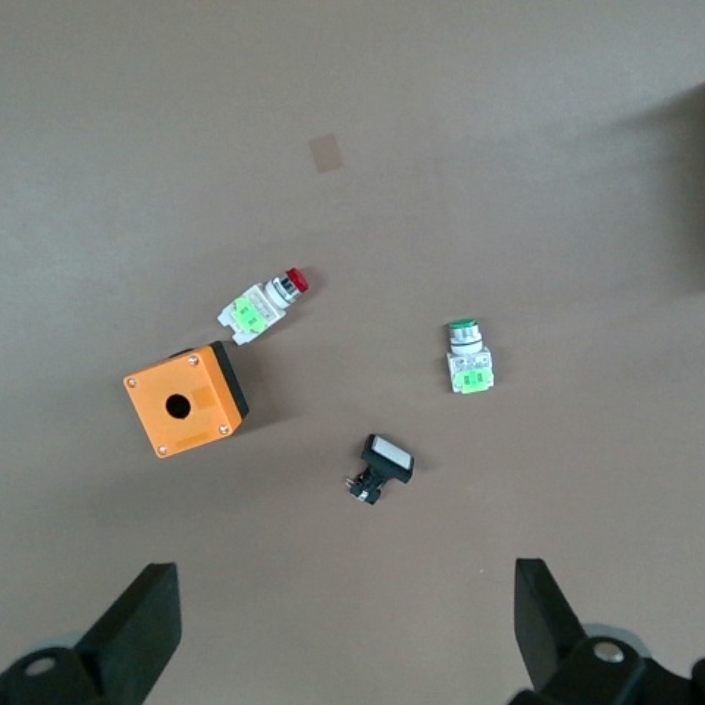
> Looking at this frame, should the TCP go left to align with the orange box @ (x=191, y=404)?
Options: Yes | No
Yes
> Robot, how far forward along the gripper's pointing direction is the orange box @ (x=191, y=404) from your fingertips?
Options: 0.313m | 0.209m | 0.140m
0.313m
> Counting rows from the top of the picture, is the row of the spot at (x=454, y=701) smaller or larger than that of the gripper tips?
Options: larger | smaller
larger
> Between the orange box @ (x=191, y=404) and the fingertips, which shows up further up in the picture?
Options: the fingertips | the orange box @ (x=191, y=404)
the orange box @ (x=191, y=404)
